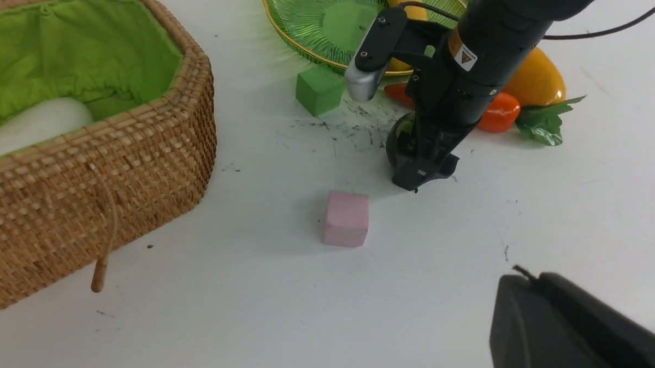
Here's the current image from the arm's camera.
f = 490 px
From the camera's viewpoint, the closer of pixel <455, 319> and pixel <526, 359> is pixel <526, 359>.
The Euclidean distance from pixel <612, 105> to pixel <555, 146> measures 11.7 centimeters.
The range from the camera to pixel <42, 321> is 35.1 centimeters.
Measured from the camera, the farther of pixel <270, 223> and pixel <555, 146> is pixel <555, 146>.
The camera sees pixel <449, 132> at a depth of 39.7 centimeters.
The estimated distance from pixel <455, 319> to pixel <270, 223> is 17.1 centimeters.
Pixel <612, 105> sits 57.4 centimeters from the camera.
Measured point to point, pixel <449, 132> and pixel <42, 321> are 33.2 centimeters apart.
